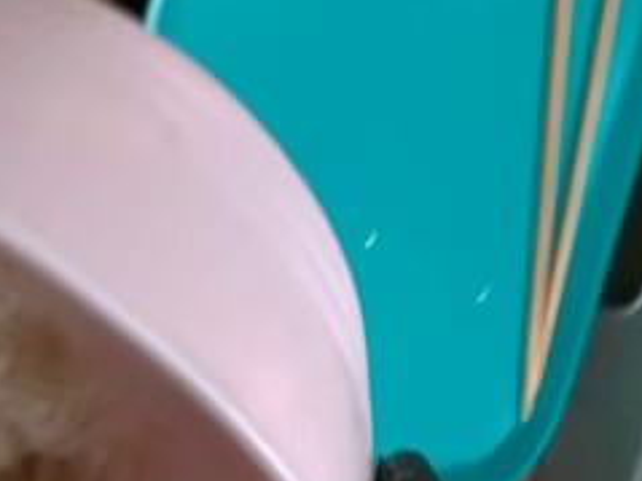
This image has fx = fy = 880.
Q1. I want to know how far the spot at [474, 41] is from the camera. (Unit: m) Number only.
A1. 0.341

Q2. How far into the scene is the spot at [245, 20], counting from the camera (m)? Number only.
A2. 0.266

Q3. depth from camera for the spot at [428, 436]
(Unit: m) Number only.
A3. 0.405

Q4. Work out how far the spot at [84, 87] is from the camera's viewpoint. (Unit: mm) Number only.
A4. 77

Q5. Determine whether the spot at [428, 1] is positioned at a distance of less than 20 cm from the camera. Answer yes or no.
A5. no

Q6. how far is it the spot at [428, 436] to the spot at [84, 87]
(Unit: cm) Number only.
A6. 35.0

